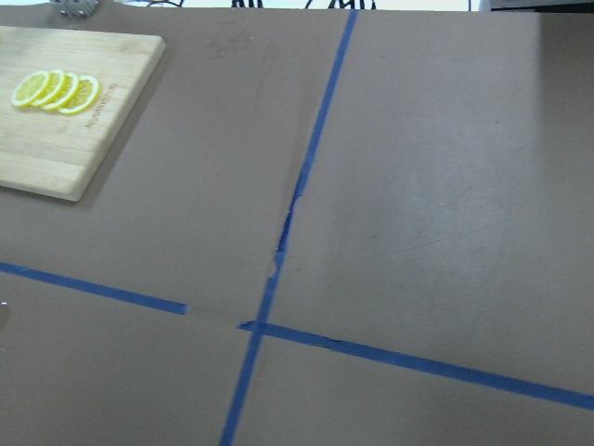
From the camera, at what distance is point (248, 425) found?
13.20 inches

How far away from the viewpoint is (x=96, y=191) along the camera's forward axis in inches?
18.55

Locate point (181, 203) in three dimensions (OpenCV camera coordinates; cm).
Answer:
(-12.1, -1.8, 44.4)

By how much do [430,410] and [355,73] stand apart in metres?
0.348

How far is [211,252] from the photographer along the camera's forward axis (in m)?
0.412

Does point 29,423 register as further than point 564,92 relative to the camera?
No

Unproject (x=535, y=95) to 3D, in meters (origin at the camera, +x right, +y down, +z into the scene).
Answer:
(0.236, -0.126, 0.426)

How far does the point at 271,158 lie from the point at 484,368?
27.5 cm

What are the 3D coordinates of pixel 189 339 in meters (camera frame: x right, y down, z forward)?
(-0.095, 0.103, 0.376)

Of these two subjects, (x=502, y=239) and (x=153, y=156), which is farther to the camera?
(x=153, y=156)

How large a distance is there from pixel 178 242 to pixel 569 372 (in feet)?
1.136

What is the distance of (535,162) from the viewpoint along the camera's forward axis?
394 mm

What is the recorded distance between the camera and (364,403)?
0.328m

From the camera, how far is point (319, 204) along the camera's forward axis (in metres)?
0.414

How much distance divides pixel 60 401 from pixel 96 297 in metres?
0.093

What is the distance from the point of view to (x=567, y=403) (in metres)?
0.304

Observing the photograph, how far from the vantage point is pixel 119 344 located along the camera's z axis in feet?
1.263

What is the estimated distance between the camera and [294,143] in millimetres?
454

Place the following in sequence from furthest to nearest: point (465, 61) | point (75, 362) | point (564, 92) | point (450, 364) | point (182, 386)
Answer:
1. point (465, 61)
2. point (564, 92)
3. point (75, 362)
4. point (182, 386)
5. point (450, 364)

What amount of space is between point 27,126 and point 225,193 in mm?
273

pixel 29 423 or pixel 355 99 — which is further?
pixel 355 99

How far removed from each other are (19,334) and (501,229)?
454 millimetres

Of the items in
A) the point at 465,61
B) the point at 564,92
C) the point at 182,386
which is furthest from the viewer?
the point at 465,61
